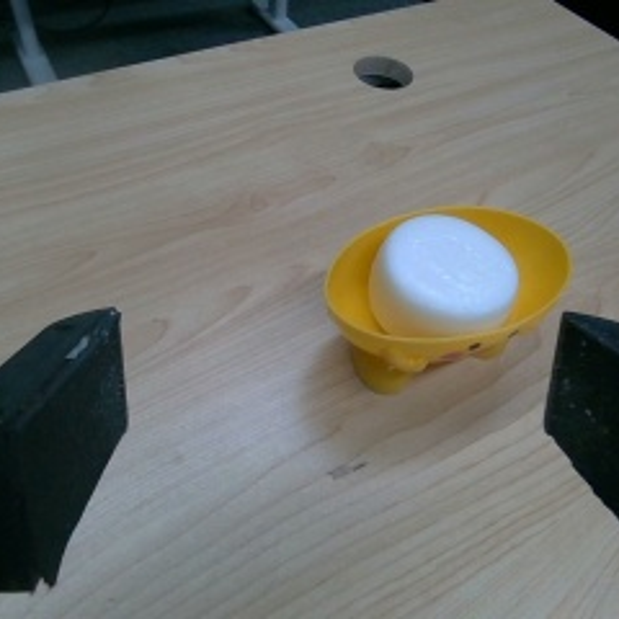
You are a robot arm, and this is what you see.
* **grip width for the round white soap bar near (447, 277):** 6.4 cm
